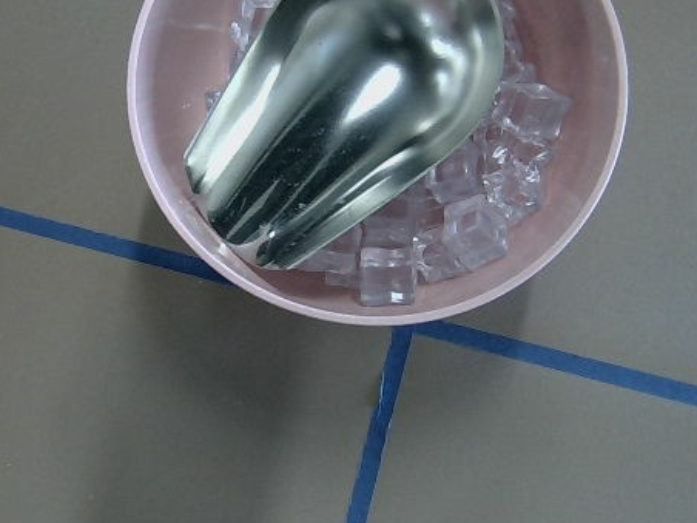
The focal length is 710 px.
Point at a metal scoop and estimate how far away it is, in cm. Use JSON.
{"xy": [369, 76], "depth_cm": 30.1}
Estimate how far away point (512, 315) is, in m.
0.365
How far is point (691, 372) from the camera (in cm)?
35.7
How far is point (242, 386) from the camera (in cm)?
36.8
